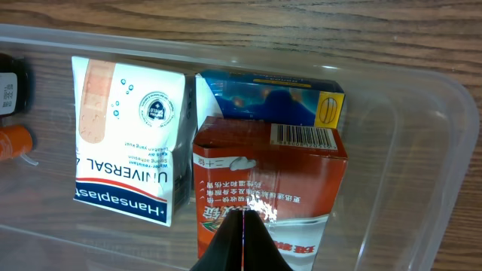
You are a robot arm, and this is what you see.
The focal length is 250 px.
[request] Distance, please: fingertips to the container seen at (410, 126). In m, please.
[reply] ~0.148 m
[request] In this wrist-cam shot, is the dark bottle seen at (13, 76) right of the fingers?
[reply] no
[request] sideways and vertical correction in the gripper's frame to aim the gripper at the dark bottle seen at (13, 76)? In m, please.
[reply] 0.184 m to the left and 0.032 m up
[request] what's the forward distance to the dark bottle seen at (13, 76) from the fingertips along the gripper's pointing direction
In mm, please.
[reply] ~126 mm
